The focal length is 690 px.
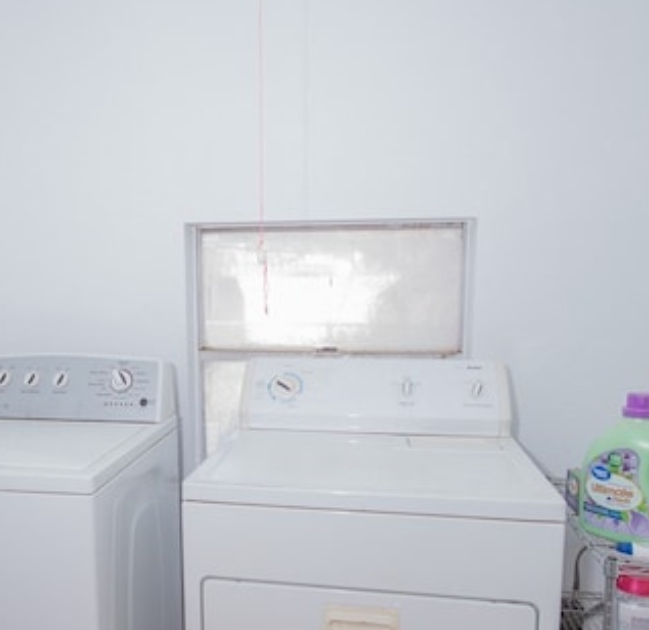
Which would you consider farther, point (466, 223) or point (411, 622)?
point (466, 223)

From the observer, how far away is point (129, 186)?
2.09 meters

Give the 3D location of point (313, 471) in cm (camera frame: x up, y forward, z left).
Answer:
(-33, 139, 3)

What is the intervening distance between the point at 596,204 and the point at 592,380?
0.47m

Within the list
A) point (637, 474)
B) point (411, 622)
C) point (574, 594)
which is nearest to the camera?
point (411, 622)

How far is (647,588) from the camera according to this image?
4.82ft

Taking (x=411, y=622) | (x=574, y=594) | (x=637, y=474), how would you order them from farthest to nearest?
(x=574, y=594)
(x=637, y=474)
(x=411, y=622)

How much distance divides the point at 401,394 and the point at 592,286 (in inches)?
24.4

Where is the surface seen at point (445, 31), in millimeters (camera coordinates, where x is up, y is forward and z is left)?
(738, 2034, -307)

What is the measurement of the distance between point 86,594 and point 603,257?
5.20 ft

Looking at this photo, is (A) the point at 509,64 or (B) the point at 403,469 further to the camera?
(A) the point at 509,64

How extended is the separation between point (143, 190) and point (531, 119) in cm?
110

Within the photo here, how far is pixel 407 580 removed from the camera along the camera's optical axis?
4.08 ft

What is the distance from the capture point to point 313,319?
2.14 metres

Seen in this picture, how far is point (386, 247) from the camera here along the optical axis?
6.98 ft

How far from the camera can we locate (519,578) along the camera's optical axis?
1227mm

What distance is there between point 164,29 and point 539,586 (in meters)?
1.77

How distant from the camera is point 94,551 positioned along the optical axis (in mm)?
1255

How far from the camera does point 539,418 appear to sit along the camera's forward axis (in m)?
2.02

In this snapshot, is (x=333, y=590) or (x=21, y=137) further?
(x=21, y=137)

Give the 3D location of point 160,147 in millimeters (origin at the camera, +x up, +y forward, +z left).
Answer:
(483, 2079, 494)

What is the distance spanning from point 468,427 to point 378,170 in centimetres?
76

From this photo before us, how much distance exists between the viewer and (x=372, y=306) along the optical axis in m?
2.13
